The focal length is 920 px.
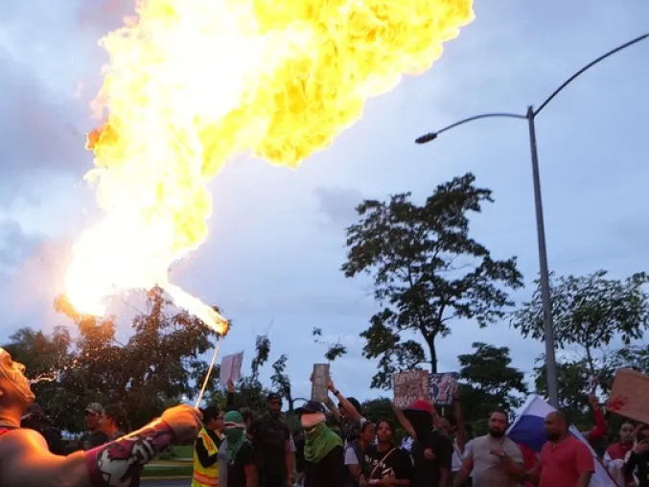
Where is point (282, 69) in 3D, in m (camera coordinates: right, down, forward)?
(-0.38, -1.57, 8.20)

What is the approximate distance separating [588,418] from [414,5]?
1328 inches

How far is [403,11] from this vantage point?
9108mm

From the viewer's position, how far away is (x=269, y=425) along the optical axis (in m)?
12.0

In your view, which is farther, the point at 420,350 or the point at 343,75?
the point at 420,350

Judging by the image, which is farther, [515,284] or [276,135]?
[515,284]

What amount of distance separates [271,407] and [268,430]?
0.32 m

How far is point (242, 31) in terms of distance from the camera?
805cm

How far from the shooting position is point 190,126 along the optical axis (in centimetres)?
727

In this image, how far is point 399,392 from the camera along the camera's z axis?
13737mm

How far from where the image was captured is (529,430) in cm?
1253

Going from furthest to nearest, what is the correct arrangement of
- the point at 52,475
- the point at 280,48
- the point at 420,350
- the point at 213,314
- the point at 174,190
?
1. the point at 420,350
2. the point at 280,48
3. the point at 174,190
4. the point at 213,314
5. the point at 52,475

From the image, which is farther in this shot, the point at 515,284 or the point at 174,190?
the point at 515,284

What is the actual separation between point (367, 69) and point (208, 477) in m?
5.48

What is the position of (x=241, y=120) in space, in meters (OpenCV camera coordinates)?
(-0.72, -1.06, 7.83)

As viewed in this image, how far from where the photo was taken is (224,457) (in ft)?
34.3

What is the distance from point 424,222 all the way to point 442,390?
2064 centimetres

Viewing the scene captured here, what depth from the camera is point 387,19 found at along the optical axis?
8.95m

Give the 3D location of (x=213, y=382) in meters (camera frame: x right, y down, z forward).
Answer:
(-2.36, 2.92, 19.48)

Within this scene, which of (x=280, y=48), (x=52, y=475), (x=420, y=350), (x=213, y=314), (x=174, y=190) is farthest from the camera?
(x=420, y=350)

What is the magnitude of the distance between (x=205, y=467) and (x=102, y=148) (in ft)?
18.5

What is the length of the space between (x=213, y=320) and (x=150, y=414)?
1638 centimetres

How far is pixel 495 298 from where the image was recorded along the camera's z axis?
37365 mm
